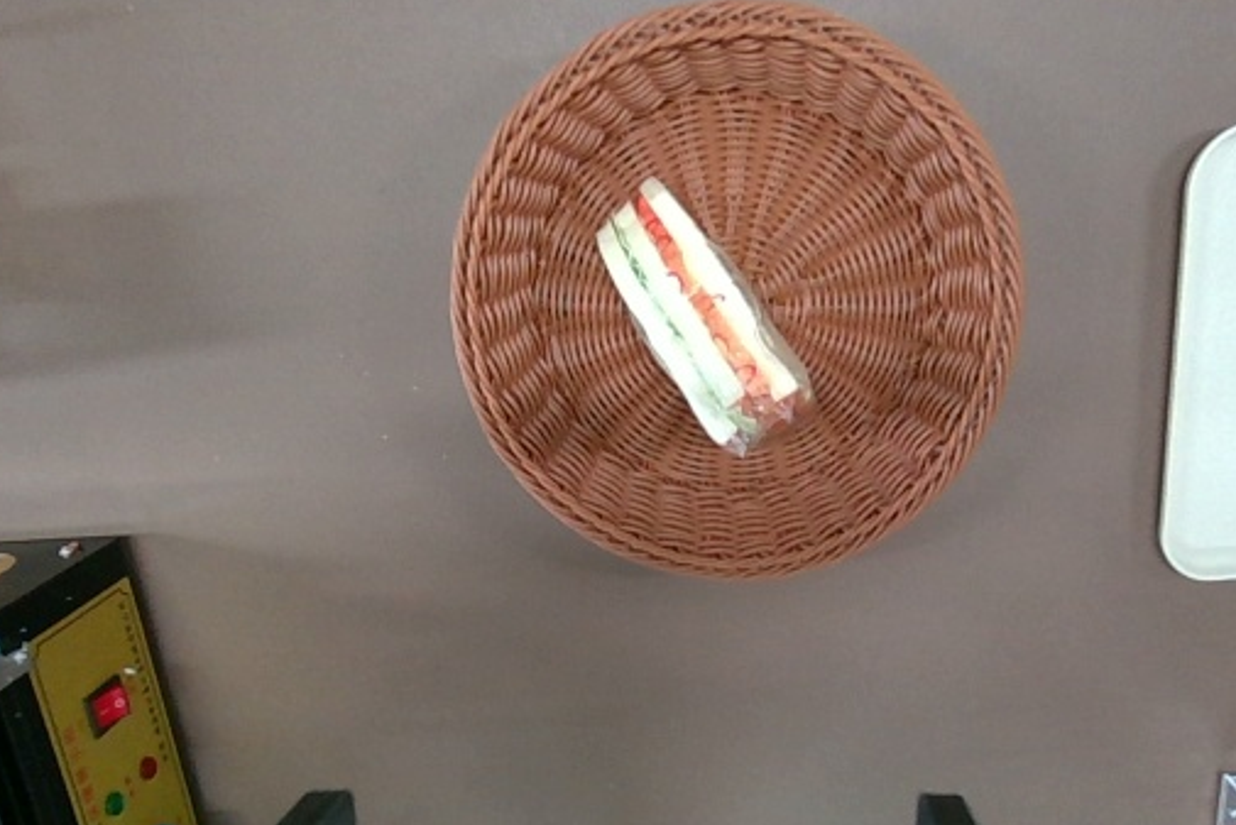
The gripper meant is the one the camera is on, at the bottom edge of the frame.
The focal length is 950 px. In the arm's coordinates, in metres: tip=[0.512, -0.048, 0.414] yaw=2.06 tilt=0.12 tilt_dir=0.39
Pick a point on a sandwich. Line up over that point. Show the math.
Sandwich: at (696, 317)
Spot straight below the gripper: (696, 396)
Error right in the image ≈ 0.003 m
Error up in the image ≈ 0.055 m
Image right, in the arm's axes = (cos(yaw), sin(yaw)) = (cos(2.06), sin(2.06)) = (-0.470, 0.883)
Image up, in the arm's axes = (-sin(yaw), cos(yaw)) = (-0.883, -0.470)
Move = error right × image right + error up × image up = 0.003 × (-0.470, 0.883) + 0.055 × (-0.883, -0.470) = (-0.050, -0.023) m
Goal = tip + move = (0.512, -0.048) + (-0.050, -0.023) = (0.462, -0.071) m
Length of the move = √((-0.050)² + (-0.023)²) = 0.055 m
Already lined up (within 0.02 m)? 0.055 ≥ 0.02, so no
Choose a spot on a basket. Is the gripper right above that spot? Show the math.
Basket: at (906, 175)
Spot straight below the gripper: (696, 396)
Error right in the image ≈ 0.114 m
Error up in the image ≈ 0.121 m
Image right, in the arm's axes = (cos(yaw), sin(yaw)) = (cos(2.06), sin(2.06)) = (-0.470, 0.883)
Image up, in the arm's axes = (-sin(yaw), cos(yaw)) = (-0.883, -0.470)
Move = error right × image right + error up × image up = 0.114 × (-0.470, 0.883) + 0.121 × (-0.883, -0.470) = (-0.160, 0.044) m
Goal = tip + move = (0.512, -0.048) + (-0.160, 0.044) = (0.352, -0.004) m
Length of the move = √((-0.160)² + 0.044²) = 0.166 m
Lined up (within 0.02 m)? 0.166 ≥ 0.02, so no
